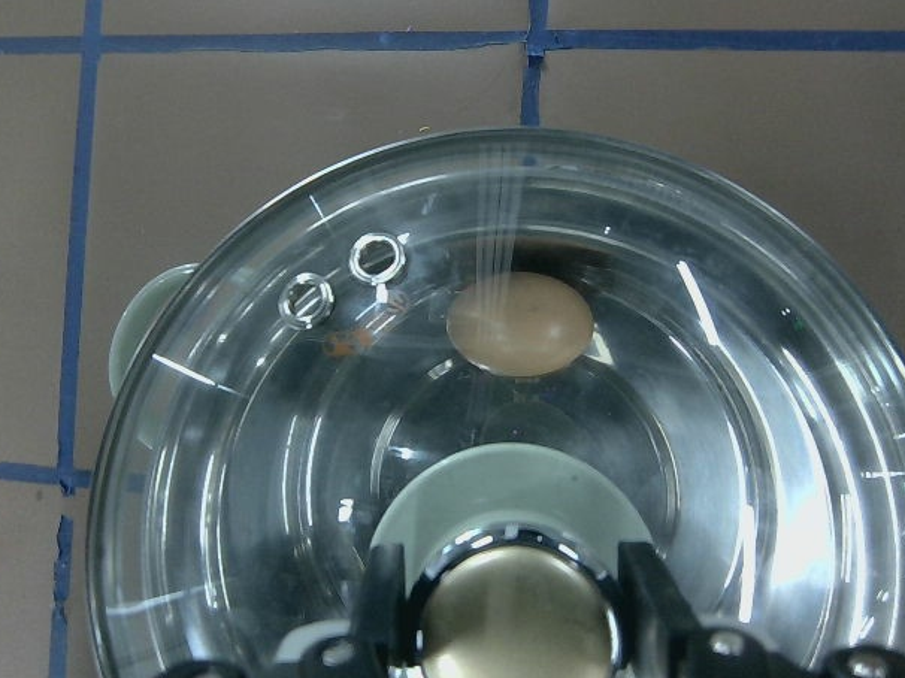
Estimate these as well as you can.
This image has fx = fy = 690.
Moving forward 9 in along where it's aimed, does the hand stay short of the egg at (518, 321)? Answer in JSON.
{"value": false}

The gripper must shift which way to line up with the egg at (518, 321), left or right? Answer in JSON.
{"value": "right"}

